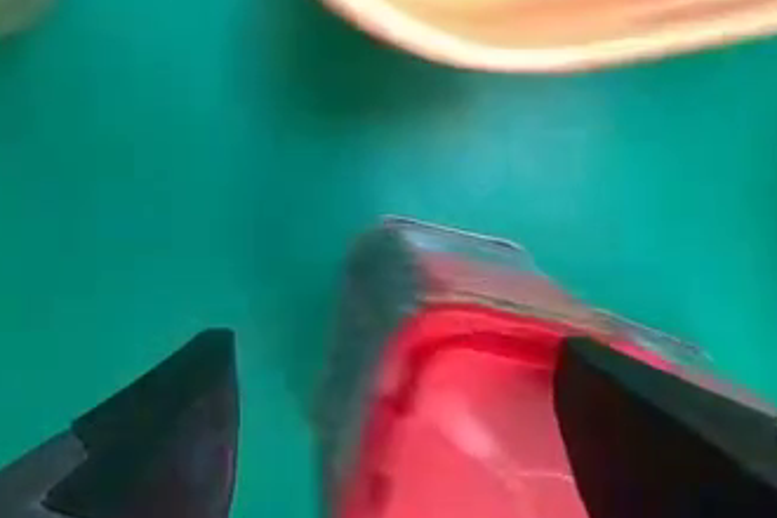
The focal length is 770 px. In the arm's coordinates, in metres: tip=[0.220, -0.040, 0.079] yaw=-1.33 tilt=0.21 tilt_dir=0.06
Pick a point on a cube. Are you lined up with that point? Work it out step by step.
Cube: at (476, 441)
Going straight down, the gripper lands at: (408, 363)
Offset right in the image ≈ 0.010 m
Offset up in the image ≈ -0.012 m
Image right, in the arm's axes = (cos(yaw), sin(yaw)) = (cos(-1.33), sin(-1.33)) = (0.238, -0.971)
Image up, in the arm's axes = (-sin(yaw), cos(yaw)) = (0.971, 0.238)
Move = offset right × image right + offset up × image up = 0.010 × (0.238, -0.971) + (-0.012) × (0.971, 0.238) = (-0.009, -0.013) m
New position = tip + move = (0.220, -0.040) + (-0.009, -0.013) = (0.211, -0.053) m
Length of the move = √((-0.009)² + (-0.013)²) = 0.016 m
Lined up (within 0.02 m)? 0.016 < 0.02, so yes
